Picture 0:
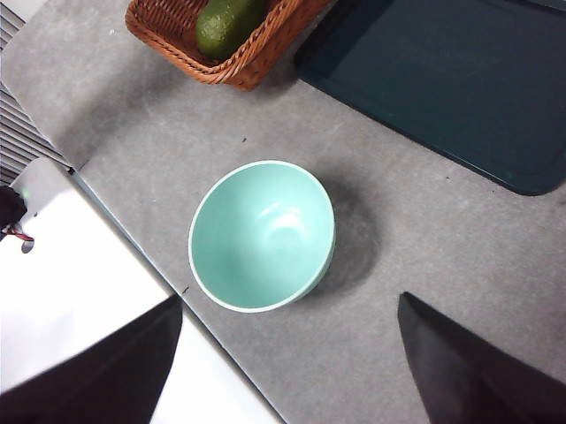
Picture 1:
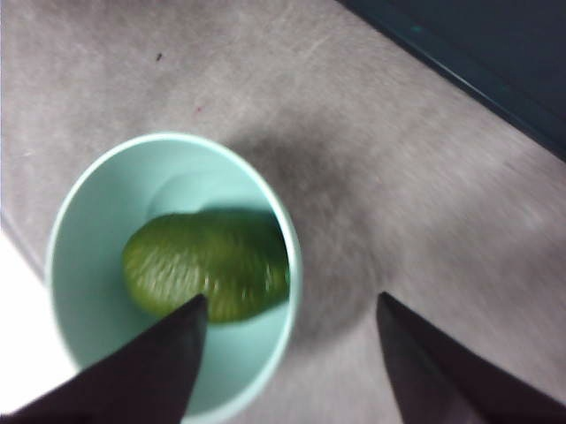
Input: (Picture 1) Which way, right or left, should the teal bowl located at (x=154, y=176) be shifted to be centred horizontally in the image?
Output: right
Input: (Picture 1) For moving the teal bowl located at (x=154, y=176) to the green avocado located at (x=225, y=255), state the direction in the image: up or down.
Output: down
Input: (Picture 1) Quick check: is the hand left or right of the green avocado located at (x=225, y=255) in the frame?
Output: right
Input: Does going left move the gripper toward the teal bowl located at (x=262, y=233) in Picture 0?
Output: yep
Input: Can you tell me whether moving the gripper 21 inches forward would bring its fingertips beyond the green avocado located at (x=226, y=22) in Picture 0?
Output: yep
